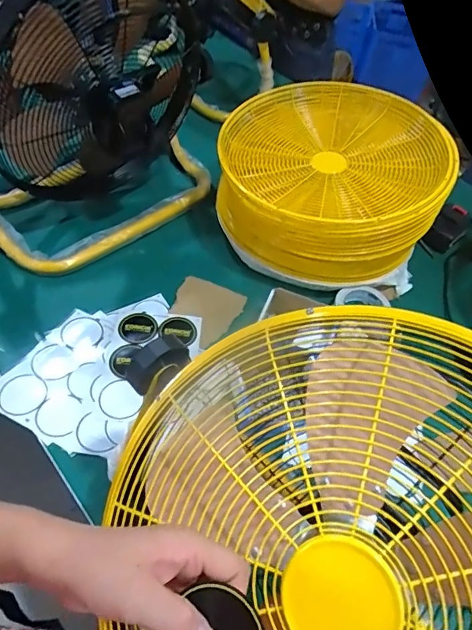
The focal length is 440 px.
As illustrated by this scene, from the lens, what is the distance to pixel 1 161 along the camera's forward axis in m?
0.753

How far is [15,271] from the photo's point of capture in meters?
0.816

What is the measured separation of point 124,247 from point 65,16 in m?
0.401

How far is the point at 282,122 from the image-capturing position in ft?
3.037

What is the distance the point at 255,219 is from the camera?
0.803 meters

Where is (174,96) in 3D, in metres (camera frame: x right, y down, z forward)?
(-0.127, -0.454, 0.917)

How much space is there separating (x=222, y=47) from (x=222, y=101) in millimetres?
194

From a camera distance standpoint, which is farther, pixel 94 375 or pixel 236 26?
pixel 236 26

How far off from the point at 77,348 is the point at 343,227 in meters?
0.493

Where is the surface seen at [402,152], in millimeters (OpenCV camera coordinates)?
(327, -319, 864)

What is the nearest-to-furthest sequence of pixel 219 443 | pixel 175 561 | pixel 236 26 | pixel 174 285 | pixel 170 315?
pixel 175 561, pixel 219 443, pixel 170 315, pixel 174 285, pixel 236 26

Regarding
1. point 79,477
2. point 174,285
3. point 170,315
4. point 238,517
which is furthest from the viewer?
point 174,285

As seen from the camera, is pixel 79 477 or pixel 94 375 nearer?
pixel 79 477

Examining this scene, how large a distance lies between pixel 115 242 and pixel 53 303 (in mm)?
172

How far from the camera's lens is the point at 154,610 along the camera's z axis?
0.245 m

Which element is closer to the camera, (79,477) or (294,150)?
(79,477)

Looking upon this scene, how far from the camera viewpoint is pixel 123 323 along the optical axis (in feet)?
2.566

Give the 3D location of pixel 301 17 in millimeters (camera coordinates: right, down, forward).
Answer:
(190, -859, 1273)

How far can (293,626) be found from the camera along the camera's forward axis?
12.38 inches

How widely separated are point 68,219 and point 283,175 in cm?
46.7

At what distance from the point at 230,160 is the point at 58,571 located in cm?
78.6

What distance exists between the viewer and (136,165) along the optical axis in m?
0.979

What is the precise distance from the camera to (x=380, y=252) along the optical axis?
2.583 feet
